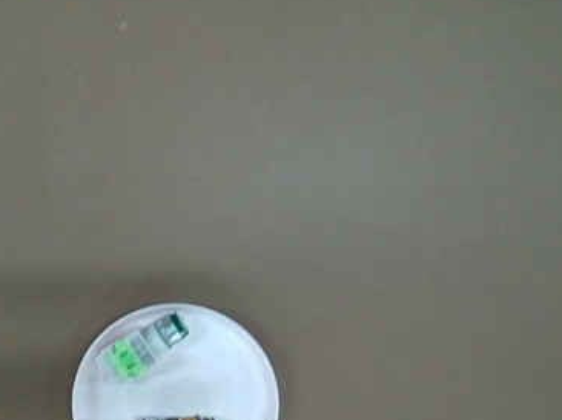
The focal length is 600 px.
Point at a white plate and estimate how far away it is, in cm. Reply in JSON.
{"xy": [218, 374], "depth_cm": 53.8}
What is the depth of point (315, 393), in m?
0.54
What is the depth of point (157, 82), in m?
0.52
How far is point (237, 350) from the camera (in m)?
0.53
